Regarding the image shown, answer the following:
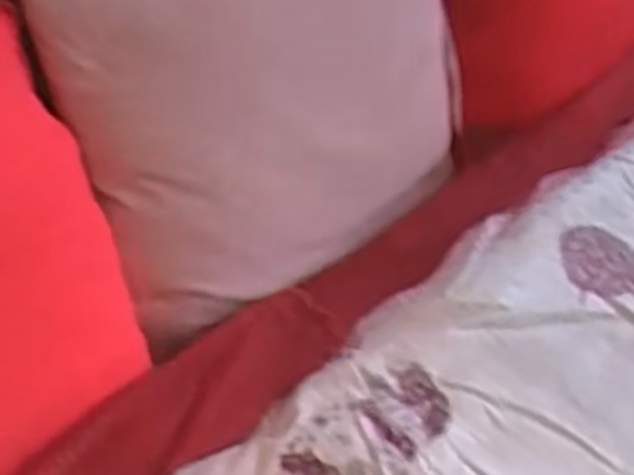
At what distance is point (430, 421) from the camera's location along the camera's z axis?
793 millimetres

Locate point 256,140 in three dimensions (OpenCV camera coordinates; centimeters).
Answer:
(-4.8, -7.7, 78.8)

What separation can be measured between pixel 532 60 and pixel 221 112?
1.336 feet

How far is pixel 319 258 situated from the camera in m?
0.934

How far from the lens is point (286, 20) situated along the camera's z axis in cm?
77.4

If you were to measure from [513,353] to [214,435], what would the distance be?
0.258 metres

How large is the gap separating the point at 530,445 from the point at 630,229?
26.3 cm

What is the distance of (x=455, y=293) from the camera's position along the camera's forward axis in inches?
34.18

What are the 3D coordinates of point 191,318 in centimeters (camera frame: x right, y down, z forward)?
(-10.6, 6.9, 84.9)

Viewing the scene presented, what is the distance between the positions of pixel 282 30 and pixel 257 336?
0.812 ft

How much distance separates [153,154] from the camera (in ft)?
2.426

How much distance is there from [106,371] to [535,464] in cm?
32.9

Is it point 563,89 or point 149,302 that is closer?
point 149,302

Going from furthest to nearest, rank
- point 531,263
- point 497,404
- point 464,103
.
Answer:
point 464,103, point 531,263, point 497,404

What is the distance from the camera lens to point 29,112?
0.649 metres

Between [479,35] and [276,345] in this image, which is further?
[479,35]

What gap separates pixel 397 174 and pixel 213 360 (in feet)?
0.960

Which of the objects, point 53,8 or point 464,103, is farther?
point 464,103

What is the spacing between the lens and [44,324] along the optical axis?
66.6 cm

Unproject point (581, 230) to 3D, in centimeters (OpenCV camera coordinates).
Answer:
(23.6, -0.7, 93.6)

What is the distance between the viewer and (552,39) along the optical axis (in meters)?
1.019

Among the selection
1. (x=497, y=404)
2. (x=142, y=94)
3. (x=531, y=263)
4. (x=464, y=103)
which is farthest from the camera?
(x=464, y=103)

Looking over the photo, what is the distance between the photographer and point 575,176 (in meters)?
0.980
